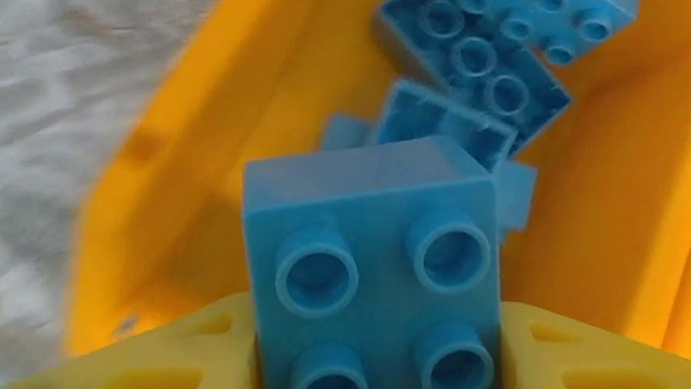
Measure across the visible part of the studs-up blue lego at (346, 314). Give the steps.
Real size ≈ 3.1 cm
Endpoints: (257, 319), (498, 306)
Size in the image = √((498 − 257)² + (319 − 306)²) = 241 px
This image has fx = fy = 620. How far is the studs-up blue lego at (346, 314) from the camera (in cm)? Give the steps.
Depth = focal length × real size / size in the image = 620 × 3.1 / 241 = 8.0 cm
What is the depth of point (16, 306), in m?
0.18
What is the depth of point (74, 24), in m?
0.20
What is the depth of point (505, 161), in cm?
17.7
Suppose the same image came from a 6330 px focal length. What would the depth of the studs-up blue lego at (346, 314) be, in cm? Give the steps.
Depth = focal length × real size / size in the image = 6330 × 3.1 / 241 = 81.4 cm
